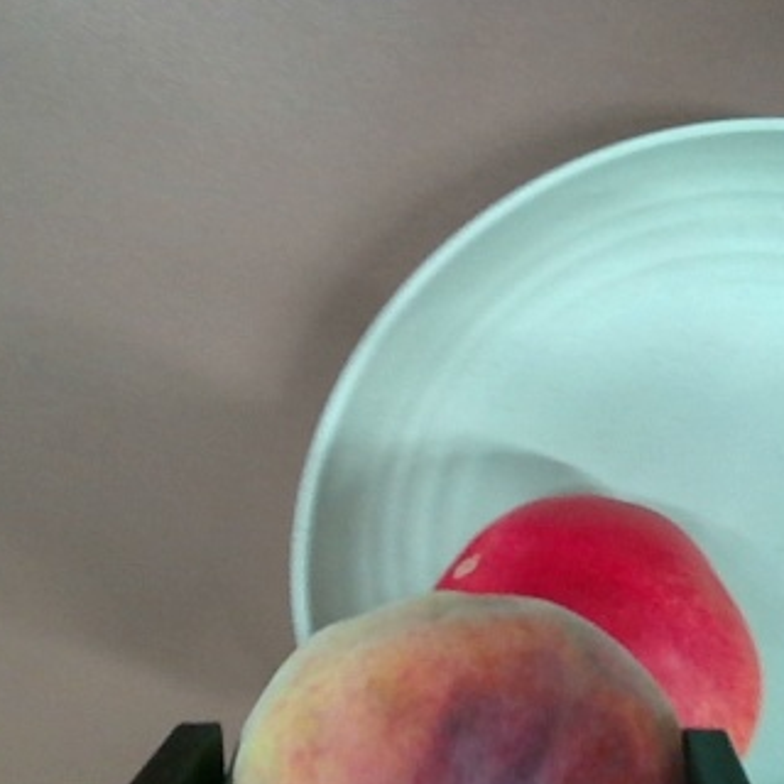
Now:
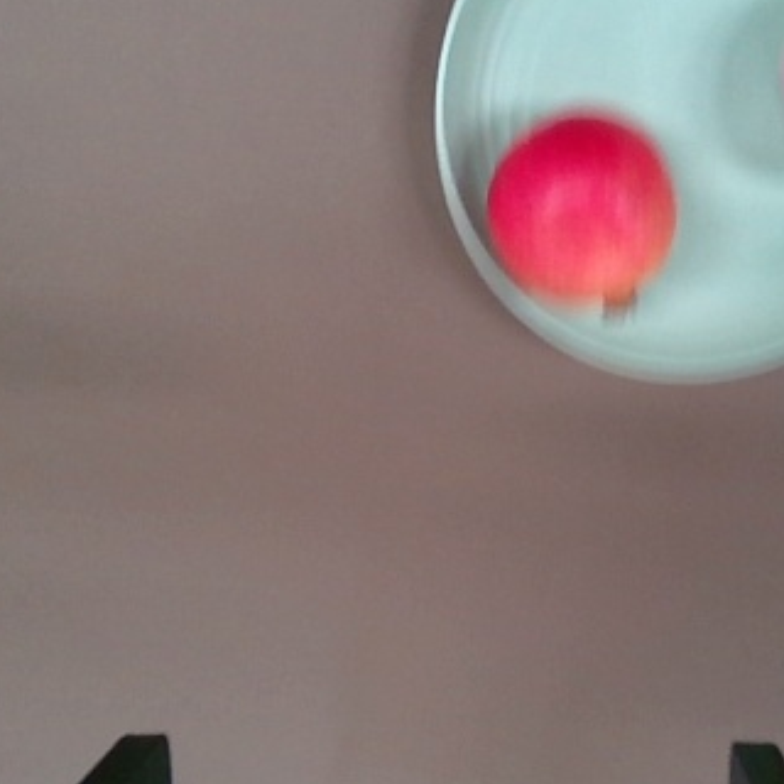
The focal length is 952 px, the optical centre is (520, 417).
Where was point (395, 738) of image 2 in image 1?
out of view
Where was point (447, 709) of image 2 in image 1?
out of view
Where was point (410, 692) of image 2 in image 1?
out of view
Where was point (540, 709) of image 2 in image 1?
out of view
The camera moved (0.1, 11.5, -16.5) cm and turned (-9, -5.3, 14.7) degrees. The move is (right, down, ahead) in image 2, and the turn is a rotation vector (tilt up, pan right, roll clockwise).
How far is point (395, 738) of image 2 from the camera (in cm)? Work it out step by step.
Match in image 1: out of view, so can't triangulate
Depth by eye ≈ 54.2 cm
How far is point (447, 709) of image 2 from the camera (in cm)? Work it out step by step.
Match in image 1: out of view, so can't triangulate
Depth by eye ≈ 53.5 cm
